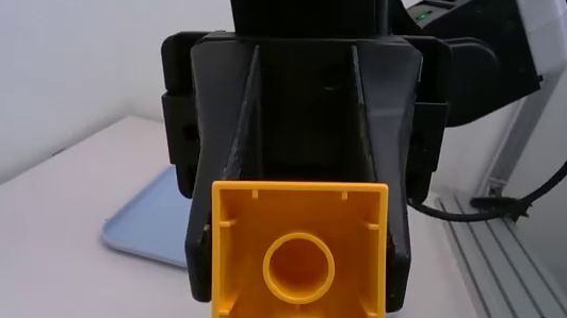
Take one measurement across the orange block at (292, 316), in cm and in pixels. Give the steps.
True size ≈ 3.4 cm
Endpoints: (212, 316), (384, 316)
Apparent size = 384 − 212 = 172 px
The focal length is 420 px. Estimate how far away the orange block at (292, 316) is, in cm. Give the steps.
Depth = focal length × true size ÷ apparent size = 420 × 3.4 ÷ 172 = 8.3 cm
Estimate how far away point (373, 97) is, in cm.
11.5
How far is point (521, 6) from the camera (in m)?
0.20
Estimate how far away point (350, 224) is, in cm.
8.5
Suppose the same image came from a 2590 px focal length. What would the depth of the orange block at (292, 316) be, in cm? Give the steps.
Depth = focal length × true size ÷ apparent size = 2590 × 3.4 ÷ 172 = 51.2 cm
